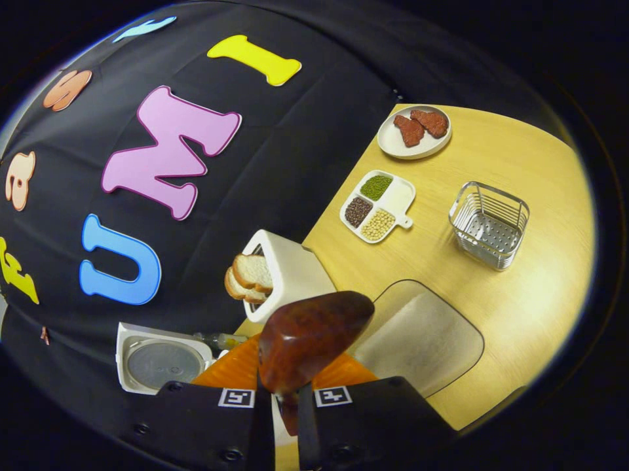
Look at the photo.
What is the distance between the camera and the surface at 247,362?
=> ~8.9 centimeters
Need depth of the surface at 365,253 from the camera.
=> ~42.5 centimeters
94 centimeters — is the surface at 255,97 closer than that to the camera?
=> yes
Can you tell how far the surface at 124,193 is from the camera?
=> ~38.1 centimeters
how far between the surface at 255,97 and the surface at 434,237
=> ~57.7 centimeters
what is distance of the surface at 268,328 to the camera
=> ~6.9 centimeters
